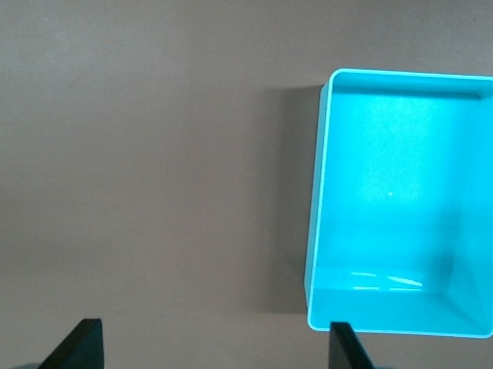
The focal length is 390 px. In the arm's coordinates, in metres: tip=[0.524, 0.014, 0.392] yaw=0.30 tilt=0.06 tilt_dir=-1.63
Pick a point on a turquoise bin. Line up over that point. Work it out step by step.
Turquoise bin: at (423, 154)
Spot straight below the gripper: (239, 190)
Gap right in the image ≈ 0.238 m
Gap up in the image ≈ 0.043 m
Image right, in the arm's axes = (cos(yaw), sin(yaw)) = (cos(0.30), sin(0.30)) = (0.955, 0.296)
Image up, in the arm's axes = (-sin(yaw), cos(yaw)) = (-0.296, 0.955)
Move = gap right · image right + gap up · image up = 0.238 · (0.955, 0.296) + 0.043 · (-0.296, 0.955) = (0.215, 0.112) m
Goal = tip + move = (0.524, 0.014) + (0.215, 0.112) = (0.739, 0.126) m
Length of the move = √(0.215² + 0.112²) = 0.242 m
Lined up to begin with (within 0.02 m)? 0.242 ≥ 0.02, so no
